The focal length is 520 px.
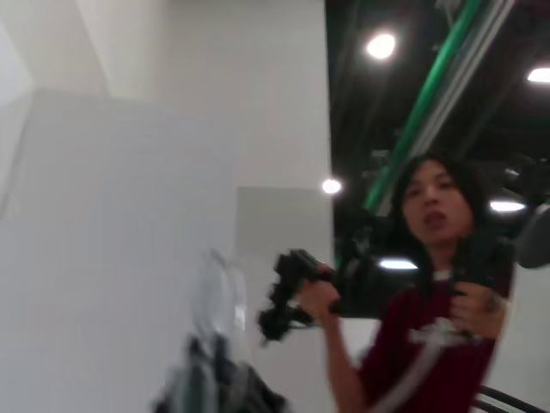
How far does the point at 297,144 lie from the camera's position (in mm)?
2411

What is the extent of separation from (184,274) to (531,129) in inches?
190.15

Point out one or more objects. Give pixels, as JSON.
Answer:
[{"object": "clear glasses", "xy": [215, 298]}, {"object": "person", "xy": [435, 292]}]

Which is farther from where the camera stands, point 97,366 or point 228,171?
point 228,171

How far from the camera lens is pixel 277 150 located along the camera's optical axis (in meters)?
2.389

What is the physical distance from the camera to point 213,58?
2.592 m

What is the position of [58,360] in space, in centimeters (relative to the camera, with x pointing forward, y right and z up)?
(78.6, -31.4, -22.6)

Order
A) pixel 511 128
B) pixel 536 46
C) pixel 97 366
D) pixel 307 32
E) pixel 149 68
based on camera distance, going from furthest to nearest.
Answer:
pixel 511 128
pixel 536 46
pixel 307 32
pixel 149 68
pixel 97 366

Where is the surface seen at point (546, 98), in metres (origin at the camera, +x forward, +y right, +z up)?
(4.493, 2.351, 0.938)

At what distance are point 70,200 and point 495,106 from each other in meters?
4.259

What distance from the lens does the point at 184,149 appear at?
0.991 m

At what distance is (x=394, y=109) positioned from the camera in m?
4.911

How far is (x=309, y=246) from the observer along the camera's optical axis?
86.46 inches

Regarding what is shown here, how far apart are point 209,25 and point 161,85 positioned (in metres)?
0.459

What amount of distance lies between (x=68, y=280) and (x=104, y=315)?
3.26 inches

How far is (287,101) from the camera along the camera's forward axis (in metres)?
2.514

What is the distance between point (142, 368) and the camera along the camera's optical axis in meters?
0.799

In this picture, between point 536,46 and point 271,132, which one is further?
point 536,46
